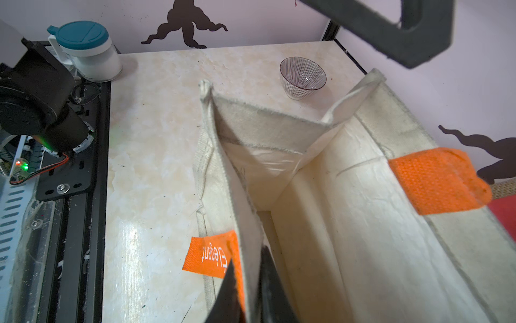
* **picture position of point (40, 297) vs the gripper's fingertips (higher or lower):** lower
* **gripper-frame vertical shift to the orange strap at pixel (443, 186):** up by 22 millimeters
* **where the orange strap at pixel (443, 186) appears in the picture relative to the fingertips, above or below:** above
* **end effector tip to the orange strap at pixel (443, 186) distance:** 124 millimeters
